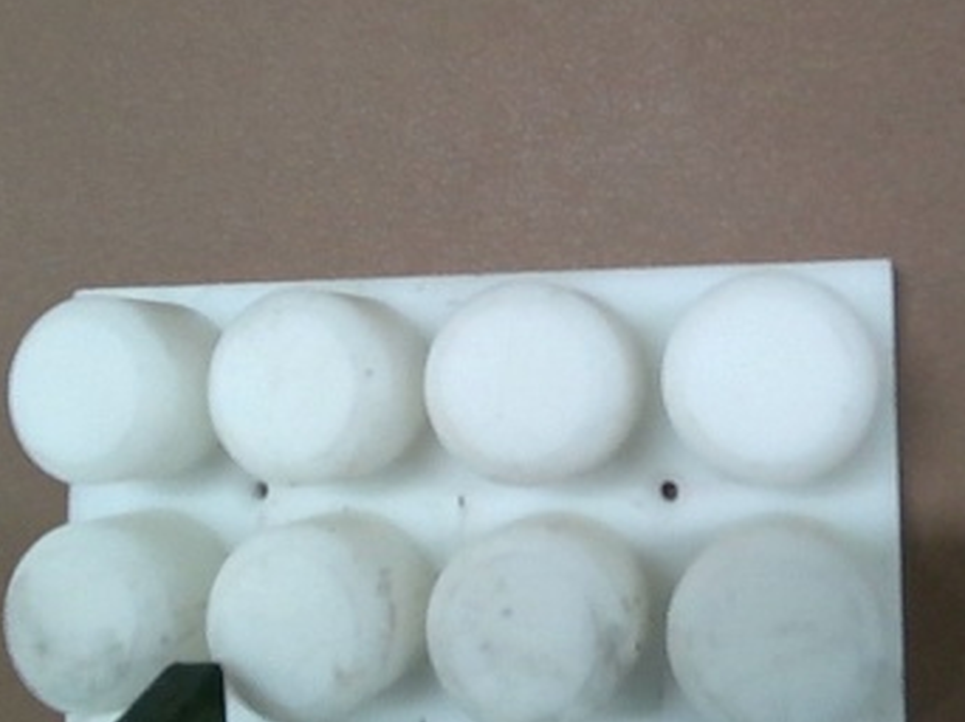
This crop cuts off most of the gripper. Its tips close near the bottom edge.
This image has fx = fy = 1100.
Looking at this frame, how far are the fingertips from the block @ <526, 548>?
1.5 inches
